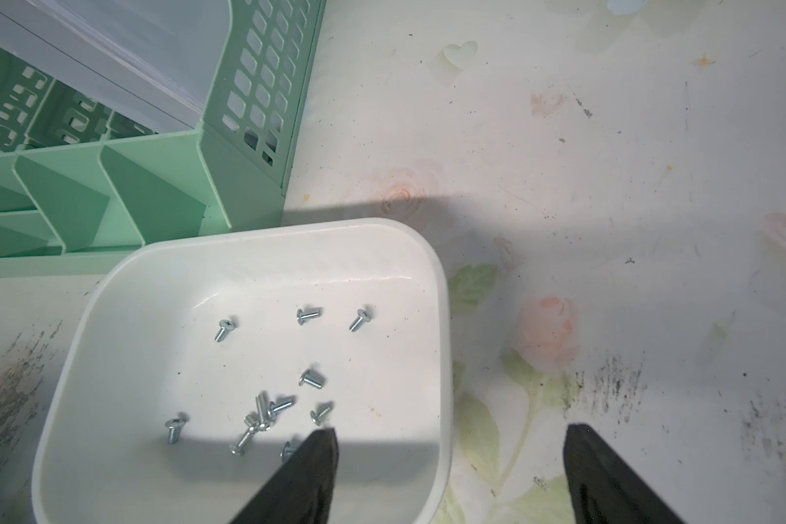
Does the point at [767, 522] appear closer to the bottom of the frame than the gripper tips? yes
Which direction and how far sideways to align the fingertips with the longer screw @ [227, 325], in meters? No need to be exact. left by 0.18
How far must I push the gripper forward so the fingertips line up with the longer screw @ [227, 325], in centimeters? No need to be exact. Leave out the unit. 15
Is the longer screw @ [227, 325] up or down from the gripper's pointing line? down
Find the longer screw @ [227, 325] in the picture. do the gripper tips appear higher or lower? lower
